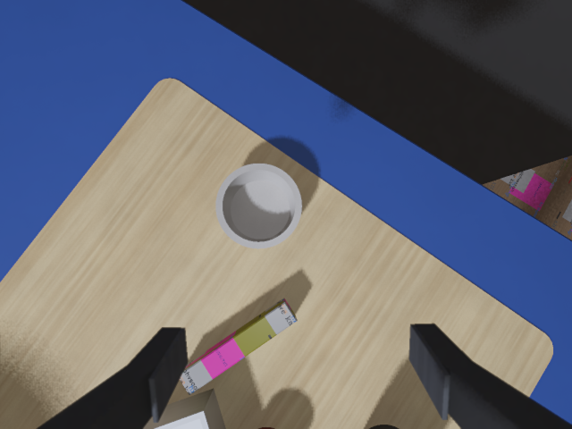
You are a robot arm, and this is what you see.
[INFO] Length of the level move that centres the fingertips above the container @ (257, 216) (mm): 65 millimeters
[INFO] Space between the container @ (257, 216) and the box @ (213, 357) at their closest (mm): 38 millimeters
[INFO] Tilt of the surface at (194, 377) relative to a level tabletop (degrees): 0 degrees
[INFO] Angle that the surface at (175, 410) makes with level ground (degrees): 90 degrees
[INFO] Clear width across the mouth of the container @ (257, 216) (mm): 50 millimeters
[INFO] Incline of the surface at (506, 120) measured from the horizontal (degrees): 90 degrees
